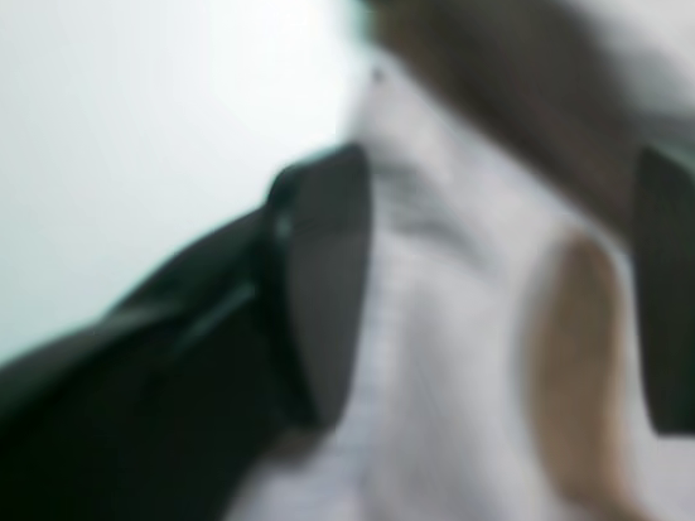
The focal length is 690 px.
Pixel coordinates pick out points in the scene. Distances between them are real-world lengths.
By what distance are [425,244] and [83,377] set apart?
0.08 meters

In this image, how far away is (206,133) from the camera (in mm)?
126

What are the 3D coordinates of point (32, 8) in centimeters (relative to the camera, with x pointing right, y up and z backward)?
(-4.9, 4.1, -12.3)

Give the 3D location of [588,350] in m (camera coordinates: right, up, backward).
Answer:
(0.049, -0.019, -0.135)

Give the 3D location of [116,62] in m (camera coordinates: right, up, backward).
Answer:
(-0.037, 0.033, -0.124)

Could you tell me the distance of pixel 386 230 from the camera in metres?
0.13

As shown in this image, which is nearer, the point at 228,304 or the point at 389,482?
the point at 228,304

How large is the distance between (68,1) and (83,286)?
0.05m

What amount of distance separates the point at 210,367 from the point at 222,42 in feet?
0.22

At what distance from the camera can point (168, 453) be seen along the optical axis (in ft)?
0.26

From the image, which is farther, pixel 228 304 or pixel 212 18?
pixel 212 18

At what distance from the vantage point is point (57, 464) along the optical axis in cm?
6.7

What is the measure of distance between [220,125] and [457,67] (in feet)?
0.15

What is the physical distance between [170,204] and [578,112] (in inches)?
3.10

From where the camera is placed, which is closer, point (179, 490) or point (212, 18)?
point (179, 490)

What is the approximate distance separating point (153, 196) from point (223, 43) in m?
0.03

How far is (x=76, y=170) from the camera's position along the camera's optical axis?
0.12m

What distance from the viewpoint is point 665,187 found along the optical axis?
0.09m

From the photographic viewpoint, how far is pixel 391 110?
13.3 centimetres

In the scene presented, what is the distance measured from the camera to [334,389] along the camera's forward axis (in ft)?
0.34

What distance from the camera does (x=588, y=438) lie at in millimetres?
133
